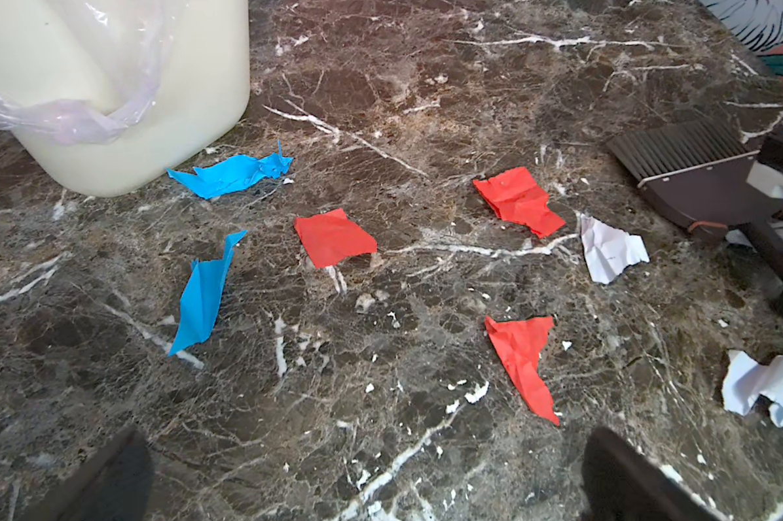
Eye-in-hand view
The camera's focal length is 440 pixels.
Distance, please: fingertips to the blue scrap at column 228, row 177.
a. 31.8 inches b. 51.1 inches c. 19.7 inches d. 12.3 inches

d.

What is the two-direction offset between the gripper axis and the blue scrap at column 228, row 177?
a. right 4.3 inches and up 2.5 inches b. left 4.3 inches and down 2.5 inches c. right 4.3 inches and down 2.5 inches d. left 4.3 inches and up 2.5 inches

b.

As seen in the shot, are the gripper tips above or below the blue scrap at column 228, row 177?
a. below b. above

a.

